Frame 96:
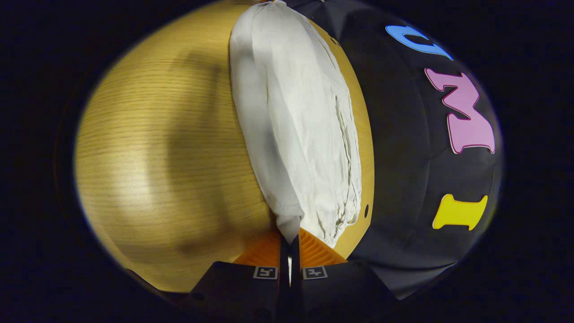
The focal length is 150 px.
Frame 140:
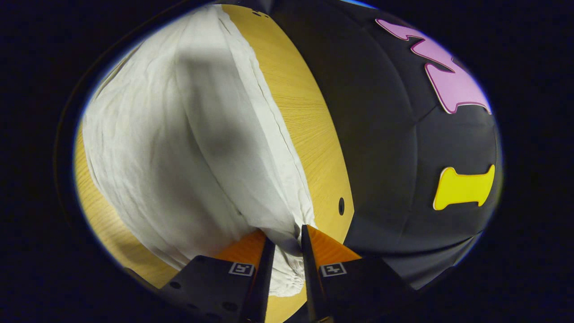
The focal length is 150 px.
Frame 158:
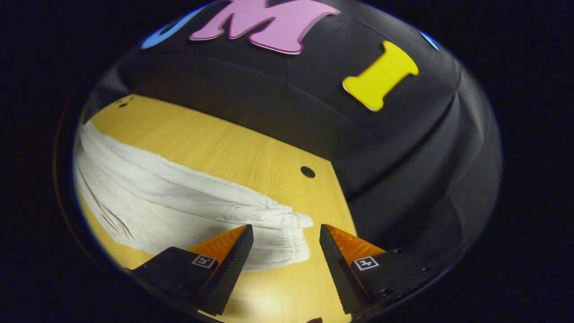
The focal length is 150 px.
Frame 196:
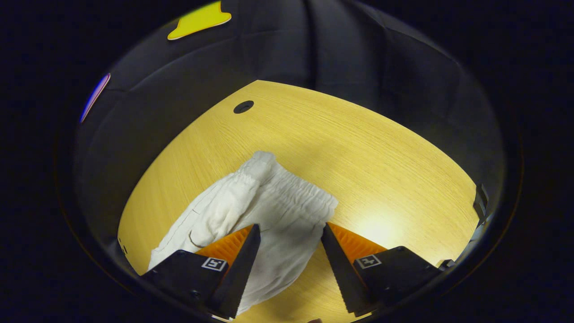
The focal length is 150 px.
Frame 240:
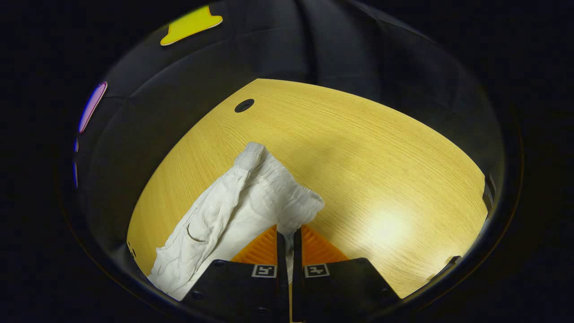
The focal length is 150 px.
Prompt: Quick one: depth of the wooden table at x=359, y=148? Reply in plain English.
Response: 167 millimeters from the camera.

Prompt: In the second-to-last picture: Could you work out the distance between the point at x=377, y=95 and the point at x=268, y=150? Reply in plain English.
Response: I'd say 507 millimeters.

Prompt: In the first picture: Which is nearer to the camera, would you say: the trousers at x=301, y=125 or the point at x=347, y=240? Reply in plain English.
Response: I'd say the trousers at x=301, y=125.

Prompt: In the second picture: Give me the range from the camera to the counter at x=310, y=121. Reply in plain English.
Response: Maybe 285 millimeters.

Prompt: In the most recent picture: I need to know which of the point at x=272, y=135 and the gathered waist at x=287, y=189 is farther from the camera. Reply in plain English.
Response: The point at x=272, y=135 lies farther out.

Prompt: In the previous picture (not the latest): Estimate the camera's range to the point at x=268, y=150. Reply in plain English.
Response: Somewhere near 219 millimeters.

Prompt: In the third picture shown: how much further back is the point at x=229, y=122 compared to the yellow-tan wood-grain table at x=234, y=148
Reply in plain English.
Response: by 97 millimeters

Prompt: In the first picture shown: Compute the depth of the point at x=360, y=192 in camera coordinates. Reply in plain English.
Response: About 318 millimeters from the camera.

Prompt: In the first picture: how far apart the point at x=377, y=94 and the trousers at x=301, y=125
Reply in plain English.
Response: I'd say 519 millimeters.

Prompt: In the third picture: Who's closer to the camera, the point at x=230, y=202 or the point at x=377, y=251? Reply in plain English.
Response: That would be the point at x=377, y=251.

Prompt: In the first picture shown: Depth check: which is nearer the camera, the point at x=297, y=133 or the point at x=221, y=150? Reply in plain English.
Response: The point at x=221, y=150 is the nearer one.

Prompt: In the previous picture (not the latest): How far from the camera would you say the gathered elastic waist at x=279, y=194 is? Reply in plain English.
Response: Roughly 167 millimeters from the viewpoint.

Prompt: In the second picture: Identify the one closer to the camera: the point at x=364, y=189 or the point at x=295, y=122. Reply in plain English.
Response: The point at x=295, y=122 sits closer.

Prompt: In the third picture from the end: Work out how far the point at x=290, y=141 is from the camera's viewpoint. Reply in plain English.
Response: The point at x=290, y=141 sits about 543 millimeters away.

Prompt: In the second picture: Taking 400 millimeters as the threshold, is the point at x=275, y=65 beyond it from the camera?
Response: No.

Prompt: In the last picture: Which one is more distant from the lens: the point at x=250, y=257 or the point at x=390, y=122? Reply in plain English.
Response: It would be the point at x=390, y=122.

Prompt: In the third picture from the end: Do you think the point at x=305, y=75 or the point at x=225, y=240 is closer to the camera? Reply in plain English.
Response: I'd say the point at x=225, y=240.

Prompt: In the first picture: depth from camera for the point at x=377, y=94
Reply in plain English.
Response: It's roughly 433 millimeters from the lens.

